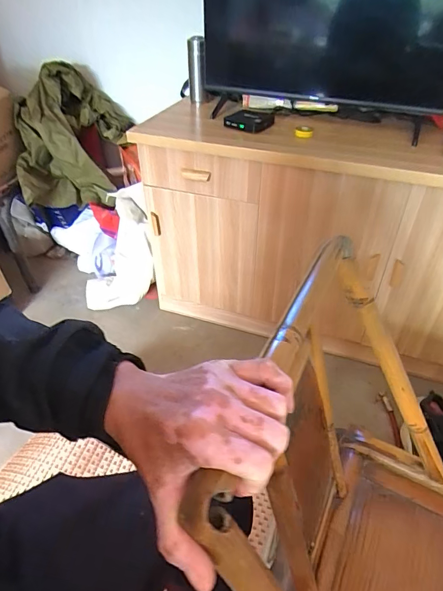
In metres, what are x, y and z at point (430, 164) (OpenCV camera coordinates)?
(0.516, -0.324, 0.962)

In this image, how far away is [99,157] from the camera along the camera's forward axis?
5.996 feet

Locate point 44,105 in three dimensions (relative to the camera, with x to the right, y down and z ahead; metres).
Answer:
(-0.704, -0.754, 1.546)

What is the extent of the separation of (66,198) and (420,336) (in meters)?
1.51

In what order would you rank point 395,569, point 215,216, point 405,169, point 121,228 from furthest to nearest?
point 121,228 → point 215,216 → point 405,169 → point 395,569

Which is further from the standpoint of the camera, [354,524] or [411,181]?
[411,181]

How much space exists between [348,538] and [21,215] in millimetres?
1865

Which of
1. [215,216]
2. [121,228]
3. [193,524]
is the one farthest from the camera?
[121,228]

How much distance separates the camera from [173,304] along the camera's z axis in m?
1.62

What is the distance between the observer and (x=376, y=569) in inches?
22.52

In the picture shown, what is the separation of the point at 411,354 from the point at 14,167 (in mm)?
1667

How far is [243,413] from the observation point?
0.28 m

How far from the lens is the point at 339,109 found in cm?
121.1

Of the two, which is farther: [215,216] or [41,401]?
[215,216]

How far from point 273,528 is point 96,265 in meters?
1.55

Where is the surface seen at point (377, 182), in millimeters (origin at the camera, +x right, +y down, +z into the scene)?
(389, -283, 974)

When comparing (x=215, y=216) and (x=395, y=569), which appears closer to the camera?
(x=395, y=569)

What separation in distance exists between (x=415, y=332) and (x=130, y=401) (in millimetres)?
1165

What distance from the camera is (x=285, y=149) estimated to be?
3.420ft

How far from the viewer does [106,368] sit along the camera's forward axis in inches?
12.91

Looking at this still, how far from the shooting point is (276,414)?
29.1cm

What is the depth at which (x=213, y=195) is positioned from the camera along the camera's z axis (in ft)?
3.99

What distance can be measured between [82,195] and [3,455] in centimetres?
106.6
